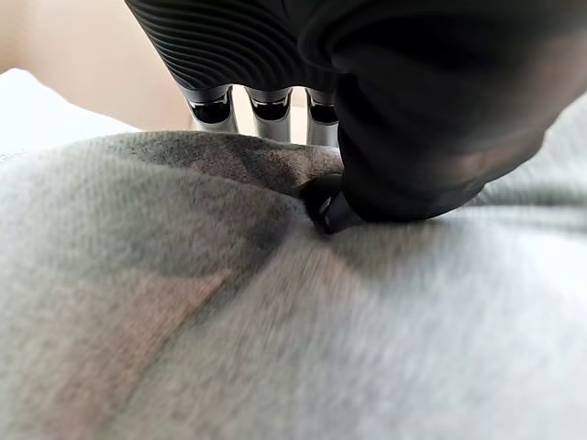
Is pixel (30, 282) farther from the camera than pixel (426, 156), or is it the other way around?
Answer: Pixel (30, 282).
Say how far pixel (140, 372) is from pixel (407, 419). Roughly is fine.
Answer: About 8cm.
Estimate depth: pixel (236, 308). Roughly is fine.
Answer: About 9cm.
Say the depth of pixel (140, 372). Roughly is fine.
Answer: About 9cm.
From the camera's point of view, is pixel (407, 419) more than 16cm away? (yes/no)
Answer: No.
